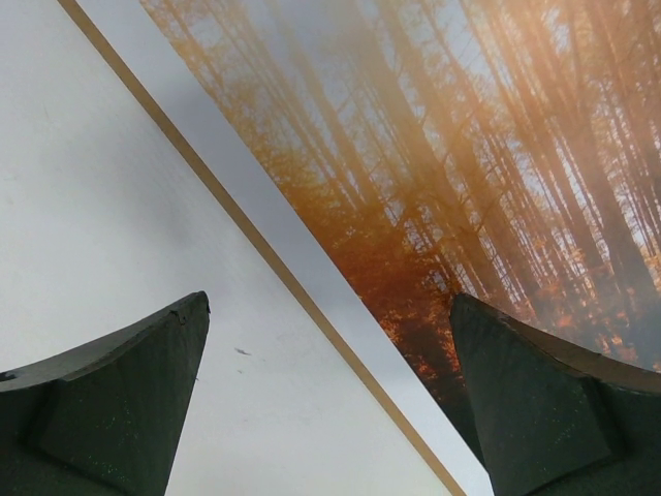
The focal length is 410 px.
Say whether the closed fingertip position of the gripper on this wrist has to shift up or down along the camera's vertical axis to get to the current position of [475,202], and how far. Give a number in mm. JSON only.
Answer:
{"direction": "up", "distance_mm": 36}

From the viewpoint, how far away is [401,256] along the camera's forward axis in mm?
153

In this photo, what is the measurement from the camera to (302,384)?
20.1 centimetres

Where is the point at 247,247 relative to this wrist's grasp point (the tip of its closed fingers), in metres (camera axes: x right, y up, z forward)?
(-0.030, 0.021, 0.015)

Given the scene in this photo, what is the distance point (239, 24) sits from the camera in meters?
0.122

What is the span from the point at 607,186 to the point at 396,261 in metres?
0.072

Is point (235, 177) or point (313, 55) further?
point (235, 177)

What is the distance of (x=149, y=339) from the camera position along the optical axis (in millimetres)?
105

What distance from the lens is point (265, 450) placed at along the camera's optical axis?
236 millimetres

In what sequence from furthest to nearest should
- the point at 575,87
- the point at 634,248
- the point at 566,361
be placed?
the point at 634,248 → the point at 575,87 → the point at 566,361

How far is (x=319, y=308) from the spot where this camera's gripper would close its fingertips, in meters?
0.024

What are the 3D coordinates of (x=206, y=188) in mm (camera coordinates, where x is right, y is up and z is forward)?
(-45, 26, 154)

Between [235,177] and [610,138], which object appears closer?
[610,138]

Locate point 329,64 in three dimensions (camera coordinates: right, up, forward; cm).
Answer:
(0.1, 5.9, 12.4)

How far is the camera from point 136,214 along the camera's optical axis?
0.166 metres

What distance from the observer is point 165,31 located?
127 millimetres

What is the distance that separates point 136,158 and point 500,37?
12.8 cm

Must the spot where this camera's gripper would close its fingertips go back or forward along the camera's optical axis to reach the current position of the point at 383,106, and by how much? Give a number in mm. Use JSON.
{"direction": "back", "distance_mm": 23}

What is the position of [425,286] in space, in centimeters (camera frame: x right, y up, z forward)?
(3.8, -1.1, 15.8)

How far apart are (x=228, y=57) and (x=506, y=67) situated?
0.083 m

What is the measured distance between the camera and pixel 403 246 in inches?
5.93

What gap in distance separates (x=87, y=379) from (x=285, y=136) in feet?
0.303

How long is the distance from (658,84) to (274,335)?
0.161 meters

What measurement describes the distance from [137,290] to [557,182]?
0.175 metres

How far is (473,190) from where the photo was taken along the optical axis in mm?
135

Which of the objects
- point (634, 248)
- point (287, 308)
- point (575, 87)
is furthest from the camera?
point (287, 308)

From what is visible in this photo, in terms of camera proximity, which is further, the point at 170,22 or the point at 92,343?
the point at 170,22
